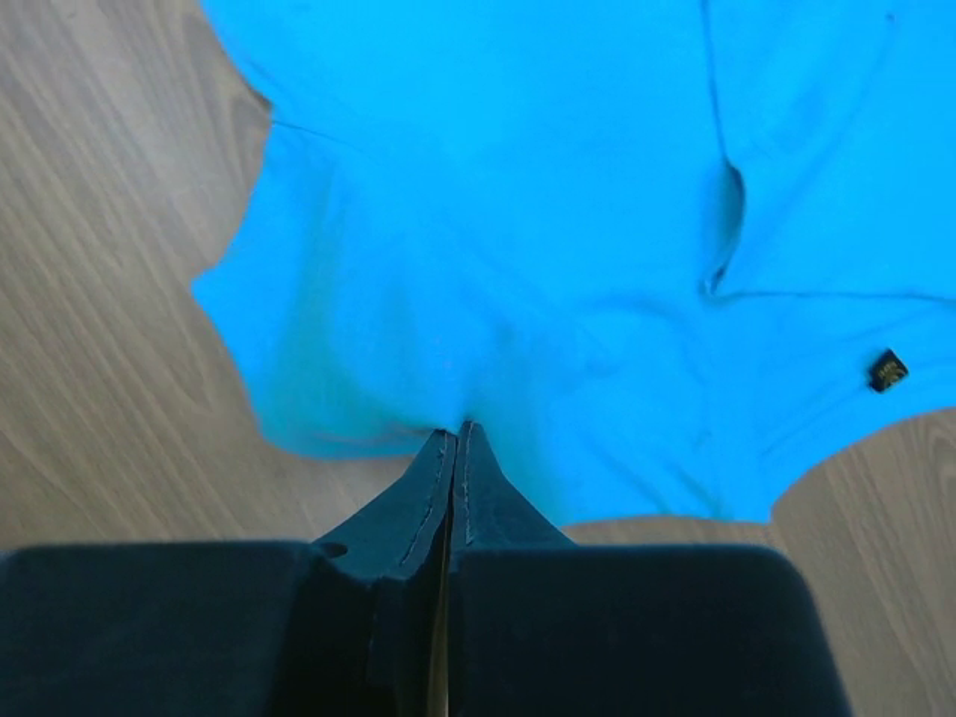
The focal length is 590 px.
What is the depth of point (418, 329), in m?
0.238
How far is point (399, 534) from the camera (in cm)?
8.1
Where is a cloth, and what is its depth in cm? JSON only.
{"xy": [625, 235], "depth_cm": 24.6}
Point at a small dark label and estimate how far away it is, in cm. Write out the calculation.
Pixel: (888, 372)
Edge pixels: (873, 387), (900, 360)
Size in the image = sqrt((900 - 873)^2 + (387 - 360)^2) = 38 px
Real size ≈ 1.7 cm
Distance = focal length * real size / size in the image = 590 * 1.7 / 38 = 26.4 cm
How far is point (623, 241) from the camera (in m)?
0.246
